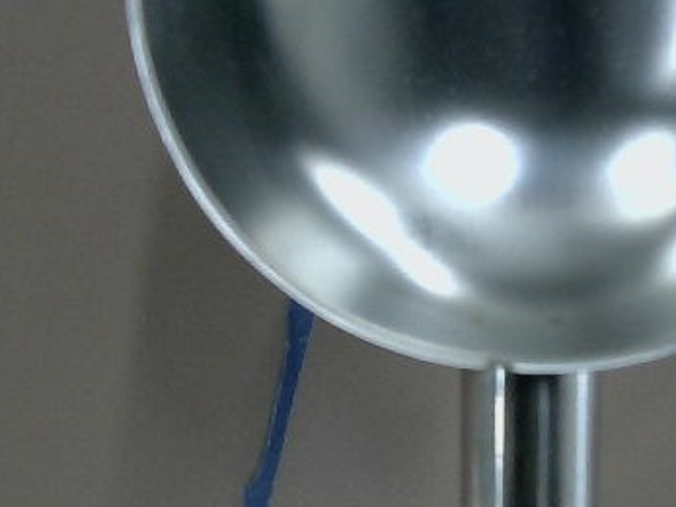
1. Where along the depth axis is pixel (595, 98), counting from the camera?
About 14.0 centimetres
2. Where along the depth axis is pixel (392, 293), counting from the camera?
About 13.1 centimetres
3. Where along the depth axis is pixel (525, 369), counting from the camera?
About 11.0 centimetres
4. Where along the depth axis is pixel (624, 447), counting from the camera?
About 29.4 centimetres
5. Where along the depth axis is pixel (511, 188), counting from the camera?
About 14.1 centimetres
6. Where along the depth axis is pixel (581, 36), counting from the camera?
About 14.0 centimetres
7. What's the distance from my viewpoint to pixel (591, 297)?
About 13.2 centimetres
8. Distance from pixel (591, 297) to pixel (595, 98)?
About 3.2 centimetres
